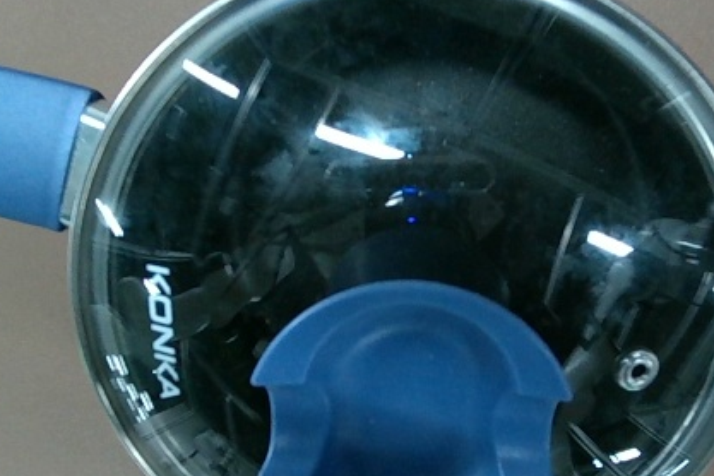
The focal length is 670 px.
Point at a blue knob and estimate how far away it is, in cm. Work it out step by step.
Pixel: (415, 394)
Edges: (273, 423), (550, 423)
Size in the image = 550 − 273 = 277 px
Physical size ≈ 5.2 cm
Distance from the camera = focal length × physical size ÷ size in the image = 670 × 5.2 ÷ 277 = 12.6 cm
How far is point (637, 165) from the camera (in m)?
0.14
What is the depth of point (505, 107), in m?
0.14
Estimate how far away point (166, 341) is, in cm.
16.0
